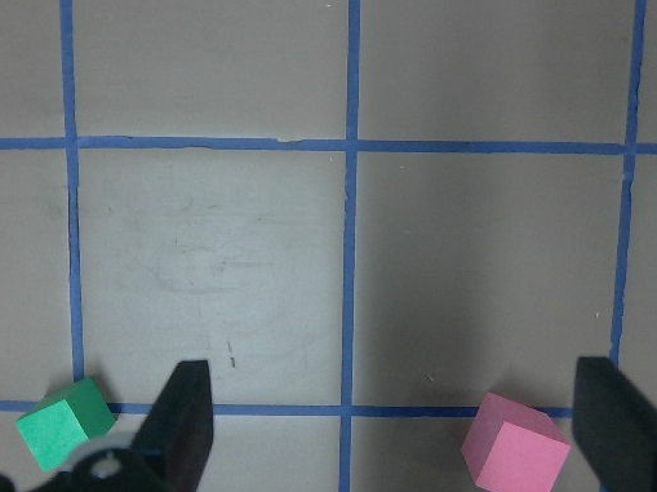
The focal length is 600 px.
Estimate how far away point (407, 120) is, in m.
0.510
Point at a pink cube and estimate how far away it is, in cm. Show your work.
Pixel: (515, 448)
Endpoints: (469, 431), (561, 472)
Size in pixels = √((561 − 469)² + (472 − 431)²) = 101 px
True size ≈ 8.1 cm
Depth = focal length × true size / size in pixels = 600 × 8.1 / 101 = 48.1 cm
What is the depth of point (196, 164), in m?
0.513
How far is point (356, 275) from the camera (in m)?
0.526
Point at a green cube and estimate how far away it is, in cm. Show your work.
Pixel: (65, 424)
Endpoints: (49, 396), (80, 443)
Size in pixels = √((80 − 49)² + (443 − 396)²) = 56 px
True size ≈ 4.7 cm
Depth = focal length × true size / size in pixels = 600 × 4.7 / 56 = 50.4 cm
